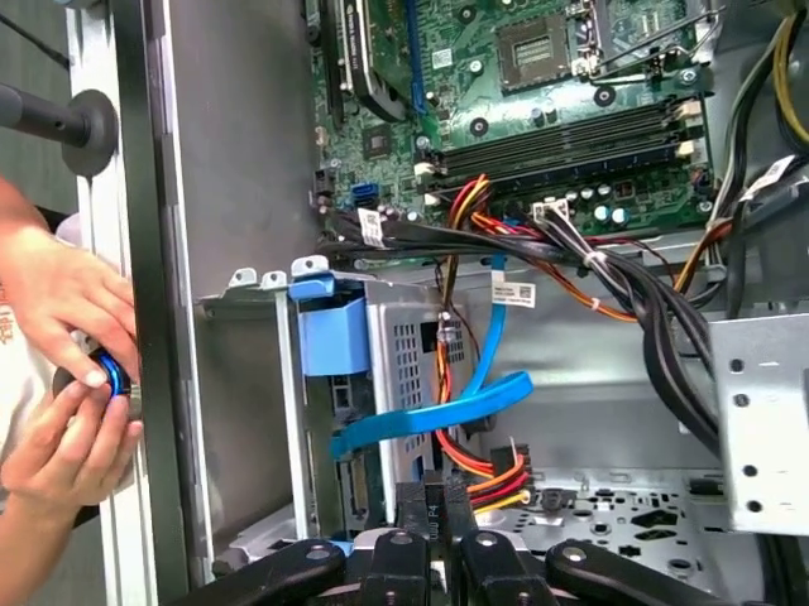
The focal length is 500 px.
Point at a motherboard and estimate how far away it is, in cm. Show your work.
Position in the image: (563, 100)
Edges: (316, 117), (702, 117)
Span in pixels = 702 - 316 = 386 px
True span ≈ 24.6 cm
Depth = focal length · true span / span in pixels = 500 · 24.6 / 386 = 31.9 cm
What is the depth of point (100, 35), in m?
0.48
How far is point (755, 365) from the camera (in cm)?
14.0
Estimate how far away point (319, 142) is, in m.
0.36
